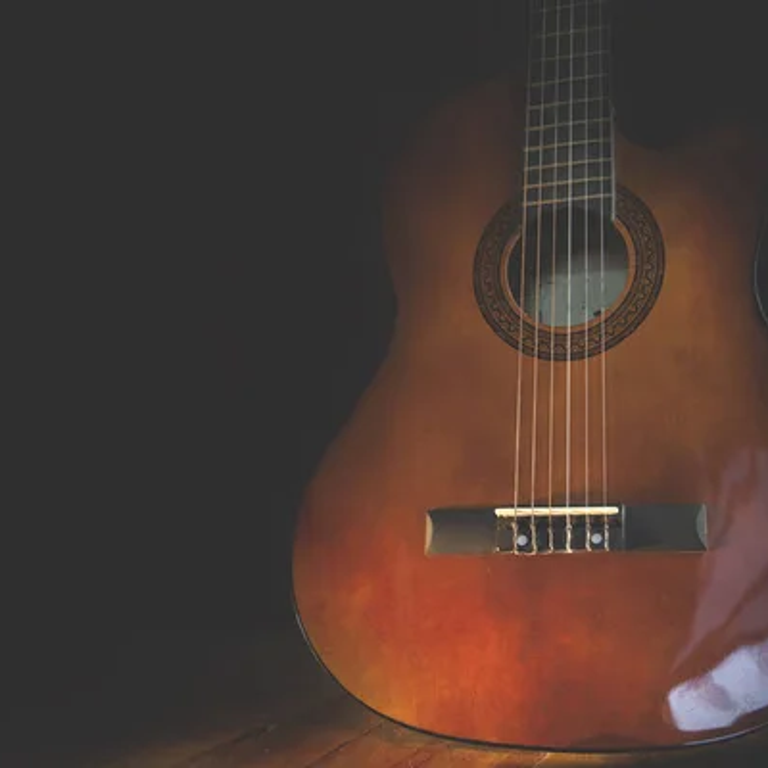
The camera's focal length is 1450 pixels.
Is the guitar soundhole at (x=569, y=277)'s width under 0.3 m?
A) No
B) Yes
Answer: B)
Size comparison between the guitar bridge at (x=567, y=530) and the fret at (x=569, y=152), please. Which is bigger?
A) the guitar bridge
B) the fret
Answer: A)
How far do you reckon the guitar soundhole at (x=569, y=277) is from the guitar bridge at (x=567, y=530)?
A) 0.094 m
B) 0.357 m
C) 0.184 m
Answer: C)
